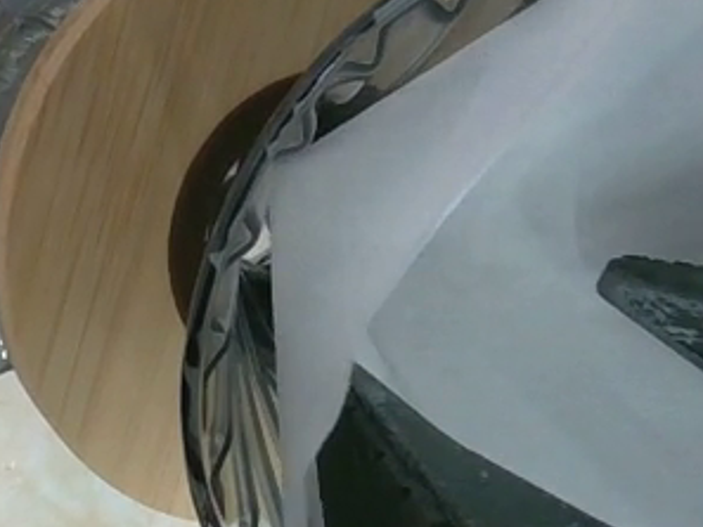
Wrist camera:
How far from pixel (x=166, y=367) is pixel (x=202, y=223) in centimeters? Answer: I get 2.8 centimeters.
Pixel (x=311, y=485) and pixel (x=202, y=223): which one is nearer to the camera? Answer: Pixel (x=311, y=485) is nearer the lens.
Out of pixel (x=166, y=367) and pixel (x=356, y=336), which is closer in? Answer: Pretty sure it's pixel (x=356, y=336).
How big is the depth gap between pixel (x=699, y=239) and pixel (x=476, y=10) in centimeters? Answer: Pixel (x=699, y=239) is farther by 2.6 centimeters.
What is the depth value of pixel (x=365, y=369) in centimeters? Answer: Maybe 13.4 centimeters.
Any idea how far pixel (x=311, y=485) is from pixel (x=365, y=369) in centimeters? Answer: Somewhere around 1.7 centimeters.
